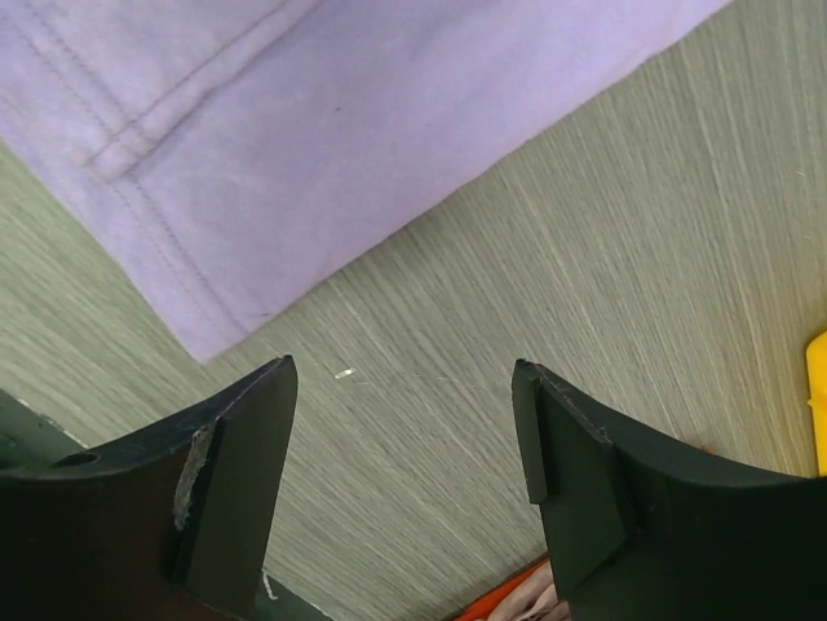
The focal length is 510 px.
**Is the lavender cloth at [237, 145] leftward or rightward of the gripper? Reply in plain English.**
To line up with the lavender cloth at [237, 145], the gripper must shift left.

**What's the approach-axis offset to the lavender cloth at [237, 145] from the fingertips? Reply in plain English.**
Ignoring sideways offset, the lavender cloth at [237, 145] is ahead of the fingertips along the gripper's pointing direction by 2.5in.

